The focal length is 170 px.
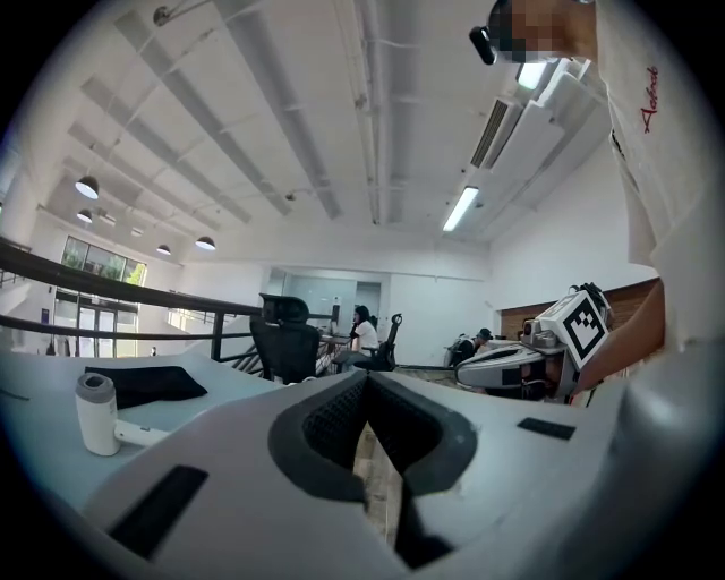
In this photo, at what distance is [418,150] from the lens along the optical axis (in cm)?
214.0

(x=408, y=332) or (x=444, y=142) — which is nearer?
(x=444, y=142)

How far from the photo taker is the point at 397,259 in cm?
403.6

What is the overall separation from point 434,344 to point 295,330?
11.424 feet

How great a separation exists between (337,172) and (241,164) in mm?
2015

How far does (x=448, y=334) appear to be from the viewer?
358.4cm

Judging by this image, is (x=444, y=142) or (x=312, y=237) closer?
(x=444, y=142)

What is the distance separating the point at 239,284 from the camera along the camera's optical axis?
4.412m

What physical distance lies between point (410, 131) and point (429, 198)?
1510mm

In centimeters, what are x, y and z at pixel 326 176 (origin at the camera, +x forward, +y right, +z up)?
(303.7, -76.5, 223.0)

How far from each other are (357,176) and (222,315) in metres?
3.169

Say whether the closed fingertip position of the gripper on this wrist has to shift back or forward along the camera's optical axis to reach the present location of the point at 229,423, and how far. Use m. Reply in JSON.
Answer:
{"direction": "back", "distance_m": 0.061}

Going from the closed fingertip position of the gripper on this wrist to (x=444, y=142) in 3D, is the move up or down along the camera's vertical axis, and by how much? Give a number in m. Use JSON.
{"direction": "up", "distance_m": 2.140}

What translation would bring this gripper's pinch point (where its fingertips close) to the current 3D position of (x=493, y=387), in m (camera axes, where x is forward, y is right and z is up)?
(0.040, 0.138, -0.062)

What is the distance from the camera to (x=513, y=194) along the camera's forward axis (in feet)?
7.140

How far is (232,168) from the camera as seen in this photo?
267.3 cm

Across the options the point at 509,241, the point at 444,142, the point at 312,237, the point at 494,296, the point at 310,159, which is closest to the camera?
the point at 444,142

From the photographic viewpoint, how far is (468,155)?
1.964m

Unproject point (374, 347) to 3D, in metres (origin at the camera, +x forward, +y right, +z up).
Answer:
(2.318, 0.135, -0.854)

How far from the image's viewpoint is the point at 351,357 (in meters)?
2.239

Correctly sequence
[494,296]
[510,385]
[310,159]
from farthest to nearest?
[494,296]
[310,159]
[510,385]

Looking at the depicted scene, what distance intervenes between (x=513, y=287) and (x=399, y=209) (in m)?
3.005

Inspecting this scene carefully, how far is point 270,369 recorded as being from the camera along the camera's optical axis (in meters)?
0.947

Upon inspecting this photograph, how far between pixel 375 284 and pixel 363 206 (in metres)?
2.323

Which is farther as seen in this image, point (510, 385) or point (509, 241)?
point (509, 241)

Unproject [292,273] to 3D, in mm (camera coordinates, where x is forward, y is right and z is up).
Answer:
(5513, -2442, 448)

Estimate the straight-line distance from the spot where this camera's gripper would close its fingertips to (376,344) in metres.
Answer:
2.374
